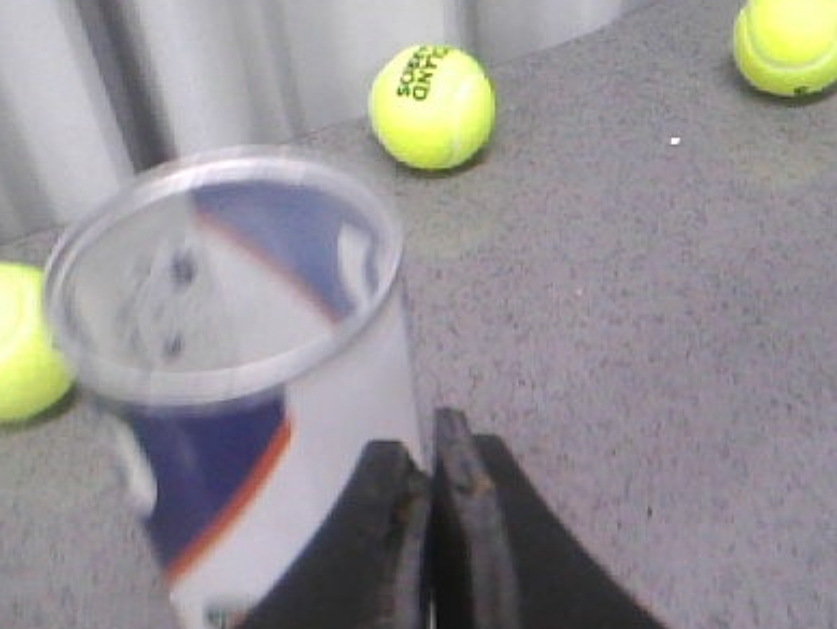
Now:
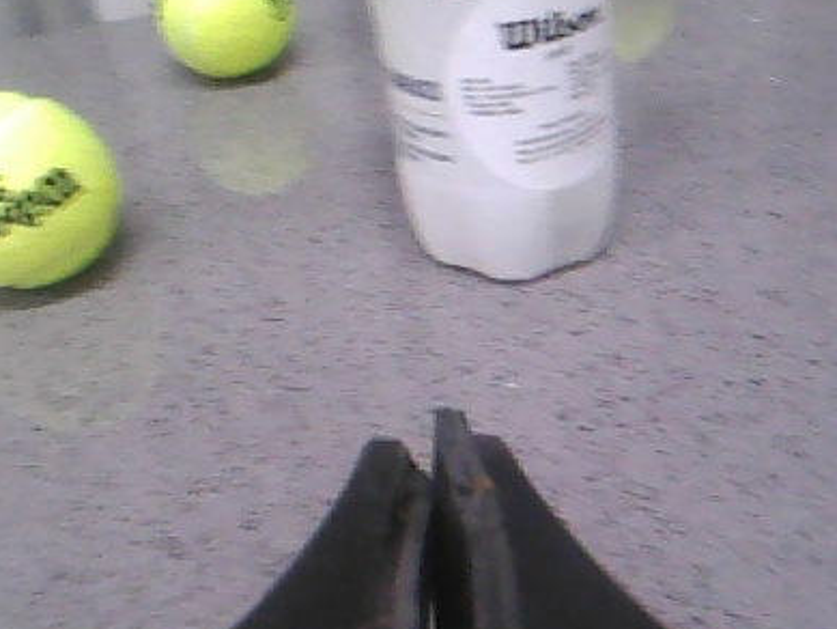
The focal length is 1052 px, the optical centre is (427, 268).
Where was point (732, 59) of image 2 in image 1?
[564, 373]
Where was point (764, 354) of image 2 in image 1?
out of view
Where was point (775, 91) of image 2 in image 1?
[609, 437]
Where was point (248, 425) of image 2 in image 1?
out of view
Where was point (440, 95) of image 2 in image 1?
out of view
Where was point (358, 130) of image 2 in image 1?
hidden
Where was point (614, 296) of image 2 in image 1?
out of view
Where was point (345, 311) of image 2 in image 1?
out of view
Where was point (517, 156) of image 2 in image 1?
out of view
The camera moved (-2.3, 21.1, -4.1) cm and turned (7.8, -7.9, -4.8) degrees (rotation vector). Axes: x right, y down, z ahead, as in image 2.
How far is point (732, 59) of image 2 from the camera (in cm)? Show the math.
Match in image 1: (564, 373)
Lens distortion: small
With the camera's turn undone = (564, 373) rotated by (-7.8, 7.9, 4.8) degrees = (704, 544)
Shift in y = 544 - 59 = 485 px
Pixels from centre = 544 - 268 = 276 px
Depth = (focal length · move down - pixels from centre · move ahead) / shift = (1052 · 21.1 - 276 · (-4.1)) / 485 = (22197.2 - (-1131.6)) / 485 = 23328.8 / 485 = 48.1 cm
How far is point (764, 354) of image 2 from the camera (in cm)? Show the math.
Match in image 1: out of view, so can't triangulate
Depth by eye ≈ 30.5 cm
